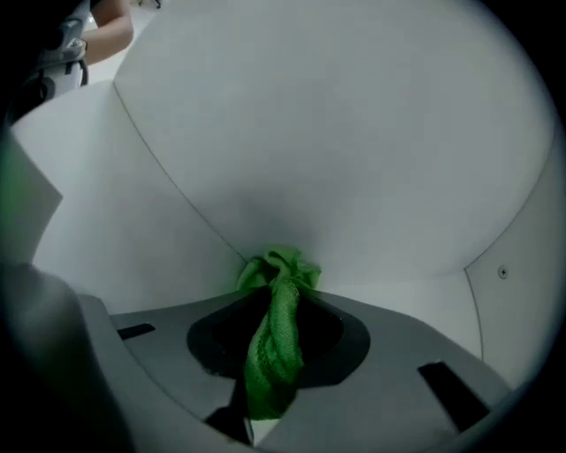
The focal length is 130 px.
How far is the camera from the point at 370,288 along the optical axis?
12.5 centimetres

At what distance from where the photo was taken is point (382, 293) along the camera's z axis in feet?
0.392

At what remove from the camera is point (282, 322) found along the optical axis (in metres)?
0.078

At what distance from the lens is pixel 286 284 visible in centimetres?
9.2

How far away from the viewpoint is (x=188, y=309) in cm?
5.5

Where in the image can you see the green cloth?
[270,354]
